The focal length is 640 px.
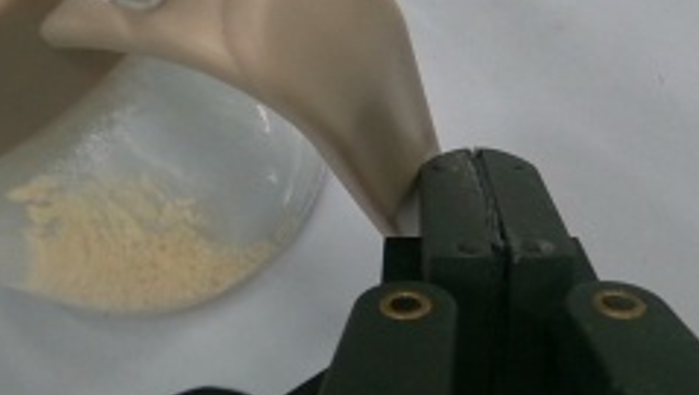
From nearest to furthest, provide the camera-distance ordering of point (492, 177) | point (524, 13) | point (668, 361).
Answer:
point (668, 361)
point (492, 177)
point (524, 13)

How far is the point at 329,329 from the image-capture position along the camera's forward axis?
0.438ft

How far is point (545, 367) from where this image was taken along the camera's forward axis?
77mm

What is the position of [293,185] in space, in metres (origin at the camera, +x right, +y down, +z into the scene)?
(-0.012, -0.003, 0.146)

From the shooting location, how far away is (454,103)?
145 millimetres

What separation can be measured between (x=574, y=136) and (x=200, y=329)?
9.1 cm

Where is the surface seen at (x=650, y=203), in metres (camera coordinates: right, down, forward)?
(0.063, 0.001, 0.127)

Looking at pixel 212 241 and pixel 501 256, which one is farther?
pixel 212 241

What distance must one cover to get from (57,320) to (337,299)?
2.48 inches

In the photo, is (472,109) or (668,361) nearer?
(668,361)

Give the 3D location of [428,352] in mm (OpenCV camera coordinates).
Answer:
(8, 15, 63)

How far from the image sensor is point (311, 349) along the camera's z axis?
0.436 feet

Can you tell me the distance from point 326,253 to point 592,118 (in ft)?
0.216

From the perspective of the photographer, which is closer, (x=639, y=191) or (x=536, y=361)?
(x=536, y=361)

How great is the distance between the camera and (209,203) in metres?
0.146

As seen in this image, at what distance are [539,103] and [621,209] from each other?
30 mm

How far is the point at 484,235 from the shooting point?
0.263 feet

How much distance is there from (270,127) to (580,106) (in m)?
0.071

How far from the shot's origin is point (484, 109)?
142mm

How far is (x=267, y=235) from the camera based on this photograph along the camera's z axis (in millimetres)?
143

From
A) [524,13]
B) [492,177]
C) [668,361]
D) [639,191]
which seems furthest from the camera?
[524,13]

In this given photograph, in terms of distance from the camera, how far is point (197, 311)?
142 millimetres

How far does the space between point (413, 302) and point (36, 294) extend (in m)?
0.110
